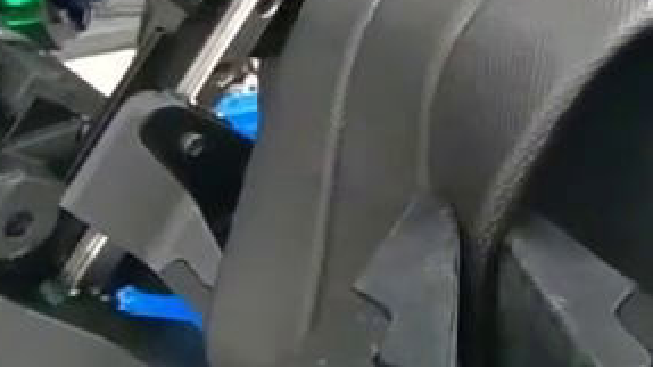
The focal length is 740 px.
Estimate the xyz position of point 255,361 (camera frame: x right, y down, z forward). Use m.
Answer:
(-0.012, 0.031, 0.137)

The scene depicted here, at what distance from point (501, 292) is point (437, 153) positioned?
25 mm

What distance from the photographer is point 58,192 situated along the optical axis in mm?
178

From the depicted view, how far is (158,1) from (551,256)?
0.451 feet

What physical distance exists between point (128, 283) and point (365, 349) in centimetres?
13.5

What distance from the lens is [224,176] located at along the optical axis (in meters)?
0.18

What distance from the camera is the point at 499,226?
0.298 ft

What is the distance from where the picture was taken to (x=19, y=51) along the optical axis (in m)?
0.18

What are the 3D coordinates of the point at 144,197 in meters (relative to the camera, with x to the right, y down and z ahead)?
(-0.040, 0.003, 0.174)

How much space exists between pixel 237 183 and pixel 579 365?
4.98 inches

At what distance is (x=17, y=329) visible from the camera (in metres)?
0.18

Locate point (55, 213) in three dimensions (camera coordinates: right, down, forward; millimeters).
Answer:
(-61, 6, 179)

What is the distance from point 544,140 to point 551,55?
1.2cm

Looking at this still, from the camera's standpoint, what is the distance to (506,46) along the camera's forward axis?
10.2 cm

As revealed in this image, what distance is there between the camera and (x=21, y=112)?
17.6cm

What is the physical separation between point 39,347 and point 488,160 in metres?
0.12

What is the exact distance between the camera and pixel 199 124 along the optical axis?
0.18 m

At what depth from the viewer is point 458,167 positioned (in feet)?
0.33
